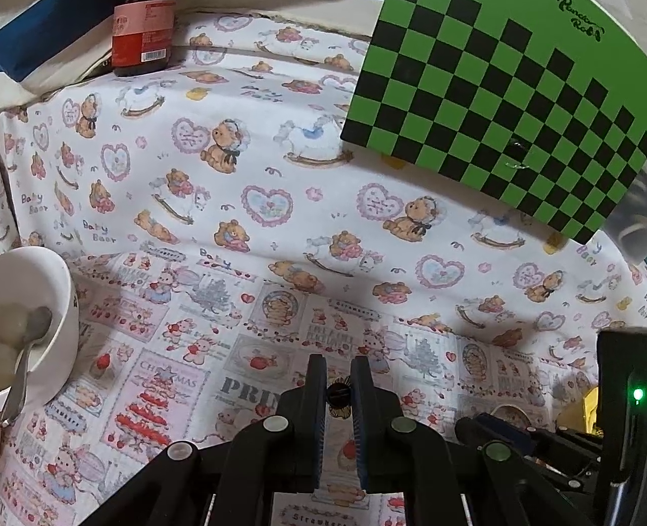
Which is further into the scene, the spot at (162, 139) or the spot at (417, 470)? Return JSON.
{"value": "spot at (162, 139)"}

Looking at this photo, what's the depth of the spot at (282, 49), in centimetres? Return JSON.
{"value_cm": 22.5}

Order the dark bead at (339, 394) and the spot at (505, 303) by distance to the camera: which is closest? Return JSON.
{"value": "dark bead at (339, 394)"}

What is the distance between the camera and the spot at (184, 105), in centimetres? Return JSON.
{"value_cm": 16.8}

